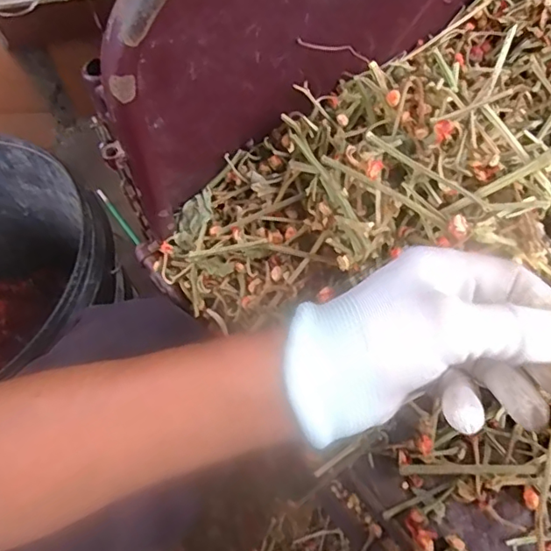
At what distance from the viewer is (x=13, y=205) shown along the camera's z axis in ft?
2.183

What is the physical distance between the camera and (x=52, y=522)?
11.20 inches

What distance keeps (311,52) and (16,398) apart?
0.295 m

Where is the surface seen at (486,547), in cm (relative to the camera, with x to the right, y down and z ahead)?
(12.0, 15.3, 33.2)

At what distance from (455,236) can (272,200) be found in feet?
0.494

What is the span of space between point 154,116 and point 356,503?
268mm

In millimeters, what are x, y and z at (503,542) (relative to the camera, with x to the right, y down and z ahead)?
(130, 151, 332)

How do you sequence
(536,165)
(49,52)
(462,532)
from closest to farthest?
(536,165) < (462,532) < (49,52)

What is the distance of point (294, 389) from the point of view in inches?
9.27

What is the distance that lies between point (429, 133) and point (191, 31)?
0.506 ft

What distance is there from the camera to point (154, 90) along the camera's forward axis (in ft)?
1.006

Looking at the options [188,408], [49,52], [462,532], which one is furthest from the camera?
[49,52]

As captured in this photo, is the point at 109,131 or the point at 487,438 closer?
the point at 109,131

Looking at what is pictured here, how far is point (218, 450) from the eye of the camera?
263 millimetres

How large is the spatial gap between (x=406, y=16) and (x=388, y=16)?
0.039m

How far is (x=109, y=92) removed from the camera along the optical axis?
10.56 inches

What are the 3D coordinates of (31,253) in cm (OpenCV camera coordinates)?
(-34.2, -3.3, 73.3)

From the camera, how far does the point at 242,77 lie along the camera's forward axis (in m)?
0.351

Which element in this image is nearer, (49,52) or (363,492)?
(363,492)

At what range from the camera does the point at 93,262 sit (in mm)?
492

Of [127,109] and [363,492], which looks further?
[363,492]

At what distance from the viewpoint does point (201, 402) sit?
251 mm

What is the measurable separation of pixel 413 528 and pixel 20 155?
0.514 meters
